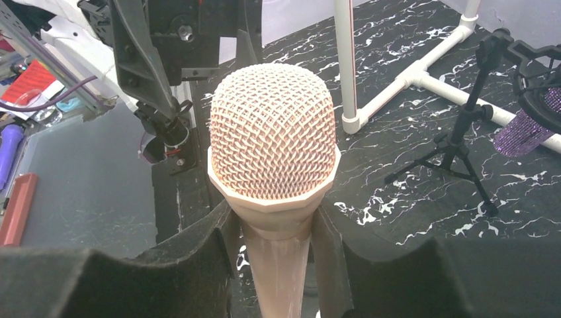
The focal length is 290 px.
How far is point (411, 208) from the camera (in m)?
0.476
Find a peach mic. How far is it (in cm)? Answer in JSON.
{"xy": [273, 152], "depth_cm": 9.1}
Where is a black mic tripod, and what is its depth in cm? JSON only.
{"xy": [493, 44], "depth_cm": 28.3}
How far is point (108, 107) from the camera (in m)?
0.872
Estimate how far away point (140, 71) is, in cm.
24.8
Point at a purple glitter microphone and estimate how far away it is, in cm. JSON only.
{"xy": [522, 135], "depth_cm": 31.1}
